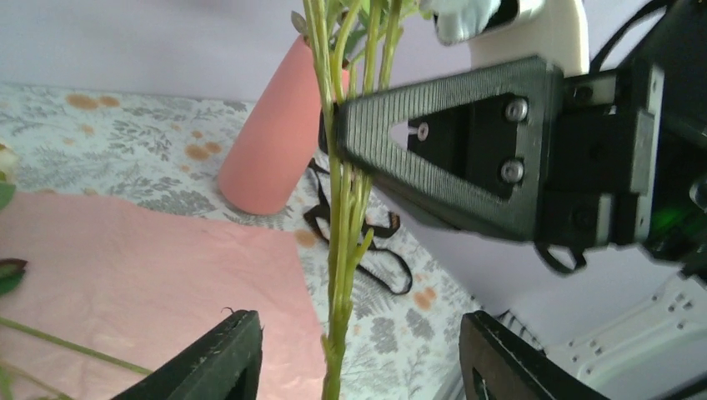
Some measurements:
(1) Is the separation between the vase located at (273,149) and the tool tip below 20 cm? (yes/no)
Solution: no
(2) Does the leaf located at (8,187) lie on the left-hand or right-hand side of the gripper?
Solution: left
(3) Find: distance between gripper tips and the pink sheet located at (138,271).
Solution: 41.2 cm
(4) Suppose you drive the end effector forward by 11 cm. Would you still come up short of the leaf located at (8,187)? (yes/no)
Solution: yes
